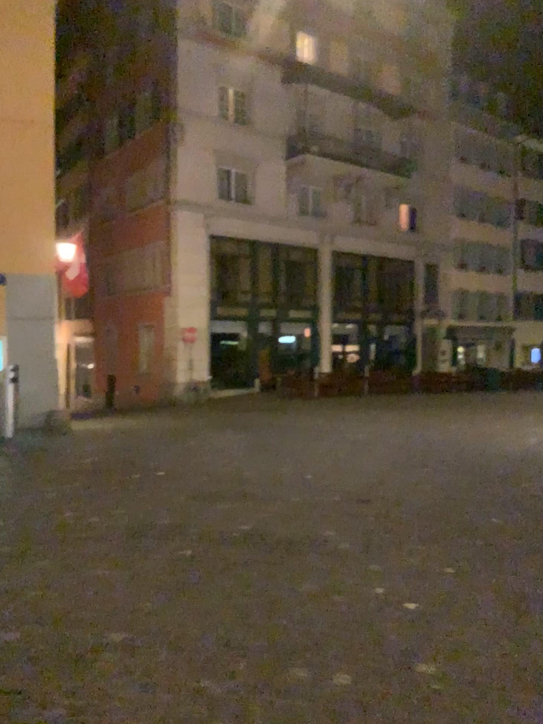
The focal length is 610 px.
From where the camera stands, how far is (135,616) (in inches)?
137

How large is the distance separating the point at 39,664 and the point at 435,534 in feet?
10.0

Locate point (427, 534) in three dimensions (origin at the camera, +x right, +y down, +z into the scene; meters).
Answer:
(1.24, 1.43, 4.82)

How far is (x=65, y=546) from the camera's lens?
181 inches

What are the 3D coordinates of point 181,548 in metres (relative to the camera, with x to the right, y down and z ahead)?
(-0.67, 1.45, 4.54)

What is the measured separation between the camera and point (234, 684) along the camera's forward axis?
111 inches

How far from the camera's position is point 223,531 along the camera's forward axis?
16.0 ft

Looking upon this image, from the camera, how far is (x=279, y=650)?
3.12m

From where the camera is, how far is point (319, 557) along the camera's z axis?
4.39m

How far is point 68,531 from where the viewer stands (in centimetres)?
491

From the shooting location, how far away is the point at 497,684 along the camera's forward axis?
2.86 metres

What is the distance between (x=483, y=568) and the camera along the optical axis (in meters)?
4.20

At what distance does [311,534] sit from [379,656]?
176cm

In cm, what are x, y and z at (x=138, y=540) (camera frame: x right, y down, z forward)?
(-102, 144, 472)

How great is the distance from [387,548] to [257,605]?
52.8 inches
